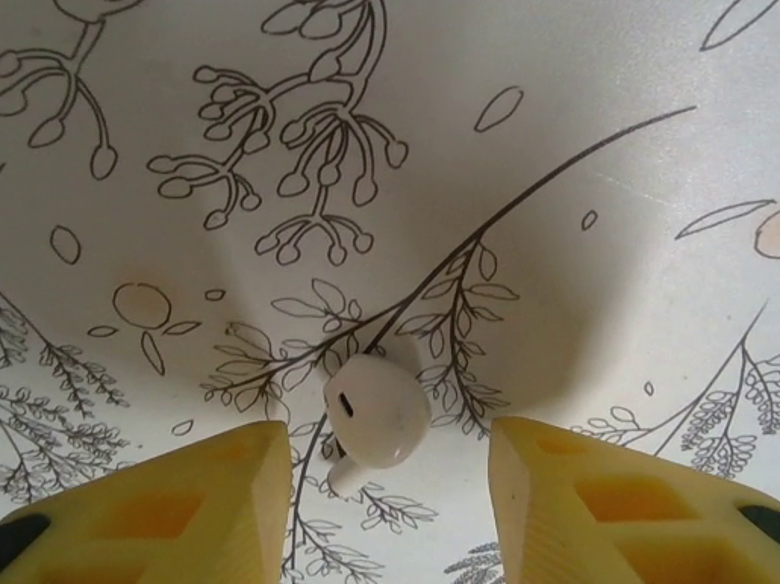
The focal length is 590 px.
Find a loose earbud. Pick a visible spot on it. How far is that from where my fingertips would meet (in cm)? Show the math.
Where the fingertips would meet: pixel (390, 445), depth ≈ 9.3 cm
Loose earbud: pixel (376, 409), depth ≈ 8.5 cm
Ahead = object depth − fingertip depth = 8.5 − 9.3 = -0.8 cm
Right of the fingertips ≈ -0.2 cm
Down from the fingertips ≈ -0.9 cm
Total distance = √(ahead² + right² + down²) = √((-0.8)² + (-0.2)² + (-0.9)²) = 1.2 cm
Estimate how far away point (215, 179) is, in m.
0.076
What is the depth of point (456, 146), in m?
0.071
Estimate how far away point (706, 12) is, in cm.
6.2
